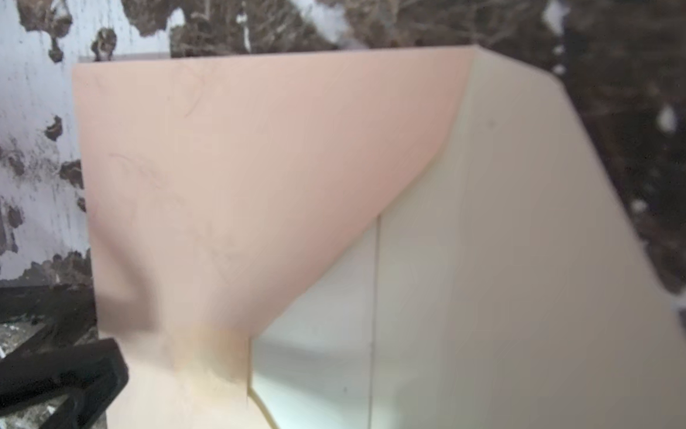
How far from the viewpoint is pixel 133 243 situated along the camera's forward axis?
11.7 centimetres

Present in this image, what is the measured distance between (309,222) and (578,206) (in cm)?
5.6

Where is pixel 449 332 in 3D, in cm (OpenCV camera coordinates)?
(2.4, 2.6, 10.0)

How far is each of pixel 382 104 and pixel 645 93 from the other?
4.6 centimetres

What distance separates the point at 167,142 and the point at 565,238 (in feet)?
0.32

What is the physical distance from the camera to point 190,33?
100 mm

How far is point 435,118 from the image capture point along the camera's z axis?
0.298 feet

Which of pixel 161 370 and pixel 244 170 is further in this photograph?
pixel 161 370

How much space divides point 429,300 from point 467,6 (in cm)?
6.1

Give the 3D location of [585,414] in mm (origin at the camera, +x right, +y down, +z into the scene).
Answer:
(50, 40, 98)

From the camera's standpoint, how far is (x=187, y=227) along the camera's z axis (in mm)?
111

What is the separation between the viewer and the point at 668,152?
0.280ft

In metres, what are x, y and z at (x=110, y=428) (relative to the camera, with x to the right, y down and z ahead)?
(-0.089, 0.077, 0.138)

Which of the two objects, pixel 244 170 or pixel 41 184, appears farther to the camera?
pixel 41 184

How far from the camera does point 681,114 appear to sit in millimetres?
84

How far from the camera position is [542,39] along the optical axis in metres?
0.09

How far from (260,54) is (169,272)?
0.07 m

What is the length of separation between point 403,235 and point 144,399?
0.11 metres

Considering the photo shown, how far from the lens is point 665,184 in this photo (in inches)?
3.42

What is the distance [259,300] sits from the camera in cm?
11.0

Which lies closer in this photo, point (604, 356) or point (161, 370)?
point (604, 356)
